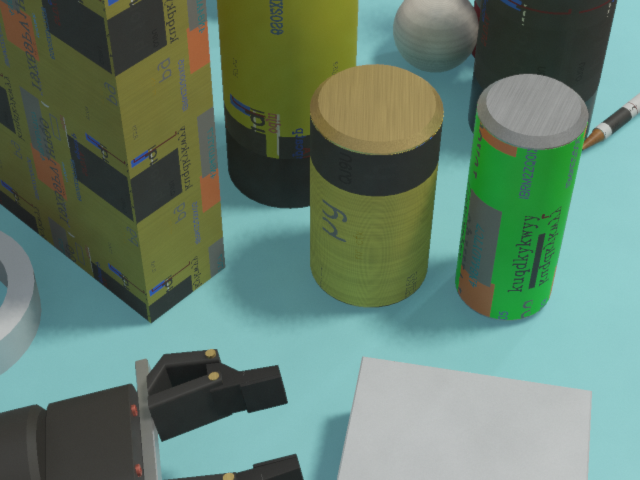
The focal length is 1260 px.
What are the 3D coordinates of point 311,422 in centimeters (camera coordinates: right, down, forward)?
(-0.4, 9.2, 63.6)

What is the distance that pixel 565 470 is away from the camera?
1.852 feet

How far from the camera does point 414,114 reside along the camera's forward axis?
612 millimetres

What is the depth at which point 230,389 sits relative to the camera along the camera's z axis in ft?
1.789

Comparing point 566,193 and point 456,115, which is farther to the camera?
point 456,115

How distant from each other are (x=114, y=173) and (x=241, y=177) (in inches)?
5.53

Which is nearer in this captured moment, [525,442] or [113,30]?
[113,30]

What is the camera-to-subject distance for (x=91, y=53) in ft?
1.826

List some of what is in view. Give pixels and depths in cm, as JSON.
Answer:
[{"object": "ball", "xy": [435, 33], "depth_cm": 78.5}]

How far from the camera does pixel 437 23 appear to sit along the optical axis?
784 mm

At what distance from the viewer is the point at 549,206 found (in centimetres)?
61.6

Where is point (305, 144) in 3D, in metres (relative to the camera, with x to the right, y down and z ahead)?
(-0.008, -0.053, 0.703)

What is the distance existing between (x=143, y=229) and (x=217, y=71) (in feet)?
0.734

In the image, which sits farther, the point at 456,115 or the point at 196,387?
the point at 456,115

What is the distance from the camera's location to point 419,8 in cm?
78.8

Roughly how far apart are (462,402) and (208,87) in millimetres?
193

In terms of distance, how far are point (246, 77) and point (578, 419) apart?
0.822ft

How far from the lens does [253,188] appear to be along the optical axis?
0.735 meters
